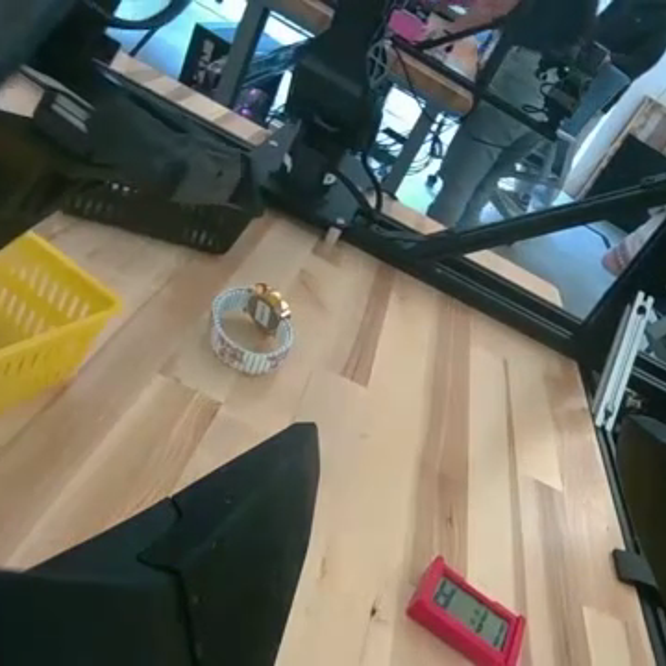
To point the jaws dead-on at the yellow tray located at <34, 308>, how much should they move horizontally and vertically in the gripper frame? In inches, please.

8.8 inches left, 1.6 inches down.

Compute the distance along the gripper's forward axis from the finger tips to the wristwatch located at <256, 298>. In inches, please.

12.6 inches.

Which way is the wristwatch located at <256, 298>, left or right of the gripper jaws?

Left.

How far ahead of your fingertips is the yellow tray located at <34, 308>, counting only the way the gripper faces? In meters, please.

0.216 meters.

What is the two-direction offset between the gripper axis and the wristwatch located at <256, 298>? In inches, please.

5.2 inches left, 2.6 inches down.

